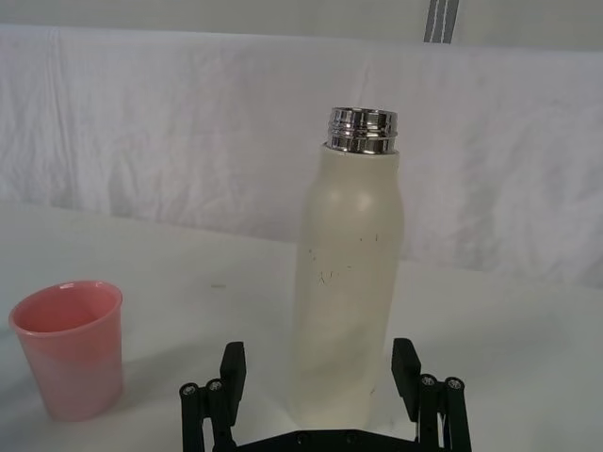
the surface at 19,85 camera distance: 679 millimeters.
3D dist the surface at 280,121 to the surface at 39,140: 485 millimeters.
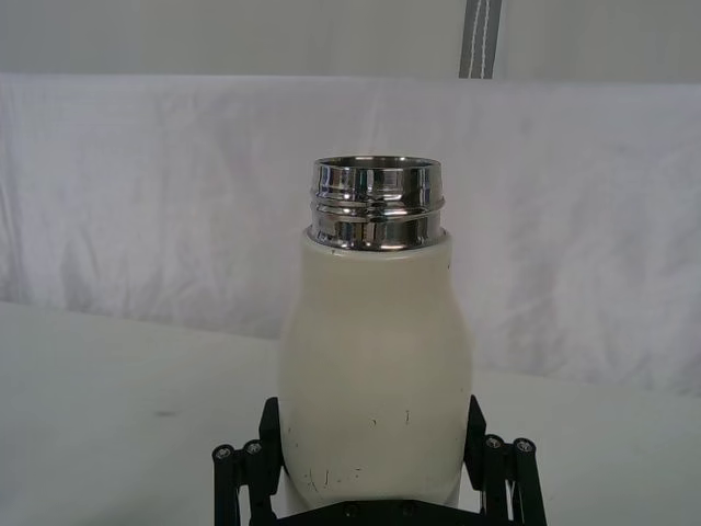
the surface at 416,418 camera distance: 131 millimeters.
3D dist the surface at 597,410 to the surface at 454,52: 543 millimeters.
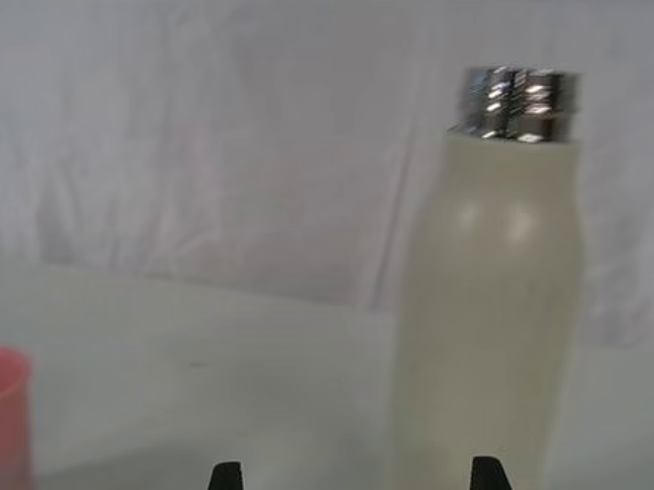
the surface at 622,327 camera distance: 573 millimeters.
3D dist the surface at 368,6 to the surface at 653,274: 379 millimeters.
